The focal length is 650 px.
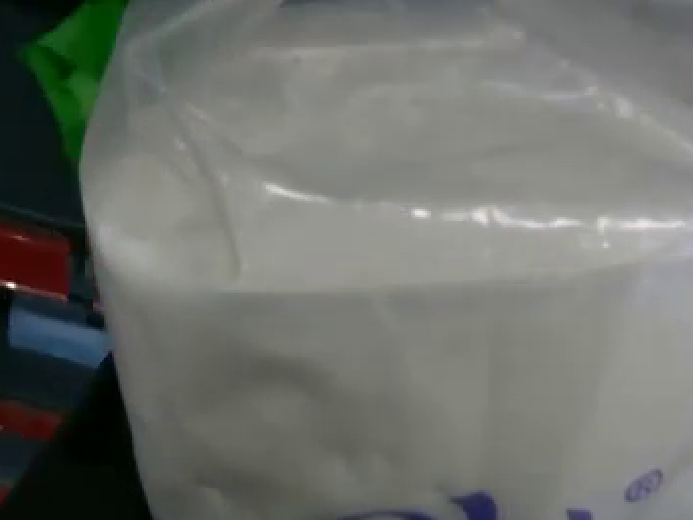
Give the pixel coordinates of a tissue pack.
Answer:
[455, 274]

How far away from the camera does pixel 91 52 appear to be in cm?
26.8

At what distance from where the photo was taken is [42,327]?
0.685m

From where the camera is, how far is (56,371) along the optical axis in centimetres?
70.2

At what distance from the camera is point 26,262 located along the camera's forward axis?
34.6 cm

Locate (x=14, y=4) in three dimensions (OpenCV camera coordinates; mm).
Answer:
(-206, -158, 404)

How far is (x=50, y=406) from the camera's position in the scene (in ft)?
2.261

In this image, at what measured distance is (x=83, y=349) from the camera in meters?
0.695

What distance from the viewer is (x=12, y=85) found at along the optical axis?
14.80 inches

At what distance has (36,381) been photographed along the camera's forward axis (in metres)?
0.693
